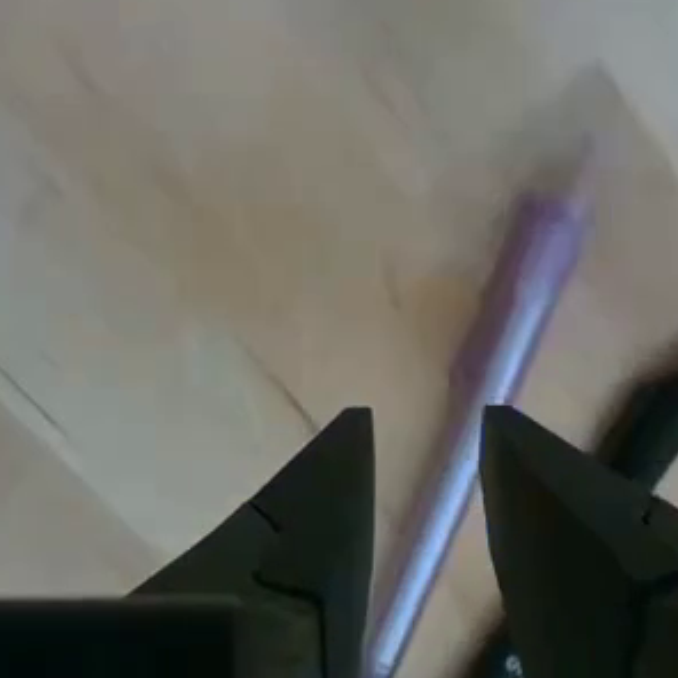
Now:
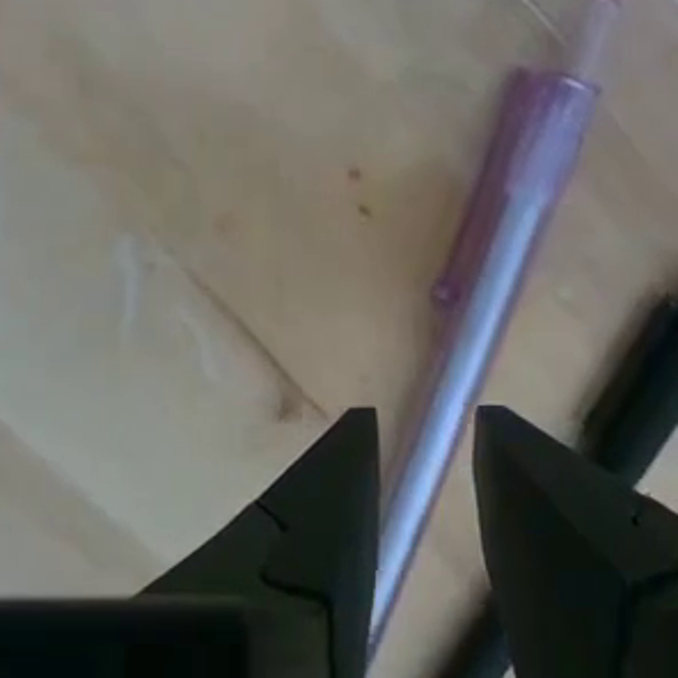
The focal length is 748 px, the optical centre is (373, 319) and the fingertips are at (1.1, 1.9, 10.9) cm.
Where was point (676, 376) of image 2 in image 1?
[655, 446]
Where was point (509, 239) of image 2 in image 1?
[518, 327]
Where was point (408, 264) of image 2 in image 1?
[432, 348]
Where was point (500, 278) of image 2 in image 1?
[509, 360]
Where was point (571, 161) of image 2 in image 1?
[570, 266]
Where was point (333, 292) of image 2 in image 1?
[367, 369]
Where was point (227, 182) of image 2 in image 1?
[283, 277]
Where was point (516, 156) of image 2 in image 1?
[525, 262]
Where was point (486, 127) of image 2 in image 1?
[501, 237]
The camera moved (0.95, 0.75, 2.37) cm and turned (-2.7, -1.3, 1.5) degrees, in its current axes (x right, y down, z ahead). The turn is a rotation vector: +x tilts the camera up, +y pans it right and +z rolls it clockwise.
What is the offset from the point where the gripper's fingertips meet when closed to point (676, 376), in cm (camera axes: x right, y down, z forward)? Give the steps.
Same point in image 1: (655, 446)
Lens distortion: small
Corrected for the turn = (655, 446) rotated by (2.7, 1.3, -1.5) degrees = (675, 403)
Disparity in y = 403 − 376 = 27 px
Pixels from centre = 403 − 319 = 84 px
Depth = (focal length × move down − pixels from centre × move ahead) / disparity = (748 × 0.75 − 84 × 2.37) / 27 = (561 − 199.08) / 27 = 361.92 / 27 = 13.4 cm
Right of the camera = (x − centre x) × depth / focal length = (676 − 373) × 13.4 / 748 = 5.4 cm
Down from the camera = (y − centre y) × depth / focal length = (376 − 319) × 13.4 / 748 = 1.0 cm
Offset = (right, down, depth) − fingertips = (5.4, 1.0, 13.4) − (1.1, 1.9, 10.9) = (4.3, -0.9, 2.5) cm
Between the fingers? no
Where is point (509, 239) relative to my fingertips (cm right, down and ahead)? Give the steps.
Same point in image 1: (518, 327)
Lens distortion: small
Corrected for the turn = (518, 327) rotated by (2.7, 1.3, -1.5) degrees = (536, 288)
Disparity in y = 288 − 239 = 49 px
Pixels from centre = 288 − 319 = -31 px
Depth = (focal length × move down − pixels from centre × move ahead) / disparity = (748 × 0.75 − (-31) × 2.37) / 49 = (561 − (-73.47)) / 49 = 634.47 / 49 = 12.9 cm
Right of the camera = (x − centre x) × depth / focal length = (509 − 373) × 12.9 / 748 = 2.3 cm
Down from the camera = (y − centre y) × depth / focal length = (239 − 319) × 12.9 / 748 = -1.4 cm
Offset = (right, down, depth) − fingertips = (2.3, -1.4, 12.9) − (1.1, 1.9, 10.9) = (1.2, -3.3, 2.0) cm
Between the fingers? no
